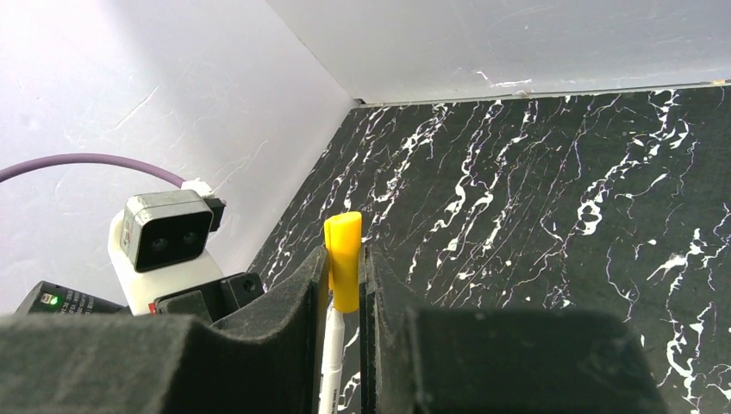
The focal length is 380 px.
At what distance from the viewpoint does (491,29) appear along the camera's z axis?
1.698ft

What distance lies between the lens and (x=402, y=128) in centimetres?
69.6

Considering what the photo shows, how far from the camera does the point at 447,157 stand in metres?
0.581

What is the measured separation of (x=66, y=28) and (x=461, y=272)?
66.6 cm

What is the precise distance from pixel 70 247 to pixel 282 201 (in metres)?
0.372

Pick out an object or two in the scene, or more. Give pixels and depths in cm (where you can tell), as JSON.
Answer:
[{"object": "pen", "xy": [332, 354]}, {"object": "cap", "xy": [343, 260], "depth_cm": 14.3}]

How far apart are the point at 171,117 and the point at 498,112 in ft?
1.820

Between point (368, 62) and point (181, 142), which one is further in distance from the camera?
point (368, 62)

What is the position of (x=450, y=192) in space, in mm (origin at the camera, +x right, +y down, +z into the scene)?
(122, -26, 539)

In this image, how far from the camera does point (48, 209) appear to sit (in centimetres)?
57.1

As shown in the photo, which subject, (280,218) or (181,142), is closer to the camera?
(181,142)

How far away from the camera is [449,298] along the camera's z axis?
448 millimetres

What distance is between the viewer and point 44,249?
0.576m

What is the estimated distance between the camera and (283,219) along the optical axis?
0.779 m

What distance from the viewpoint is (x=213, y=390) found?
0.113 feet

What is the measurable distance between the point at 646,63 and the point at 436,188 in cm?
29.3

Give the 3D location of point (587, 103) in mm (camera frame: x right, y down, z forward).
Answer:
(286, -139, 479)

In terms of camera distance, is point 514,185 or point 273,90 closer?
point 514,185
